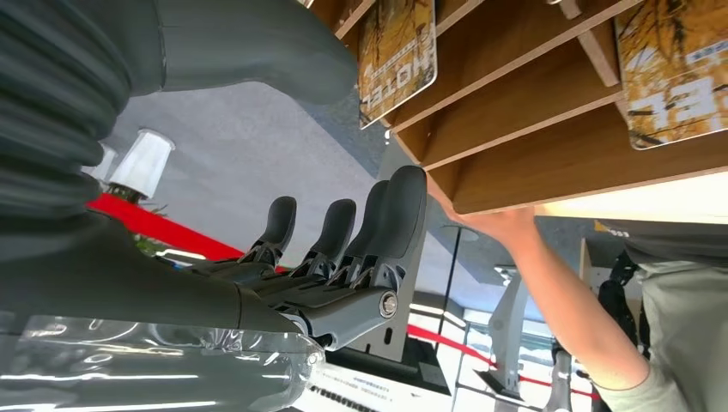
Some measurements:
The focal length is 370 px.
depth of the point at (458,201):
19 centimeters
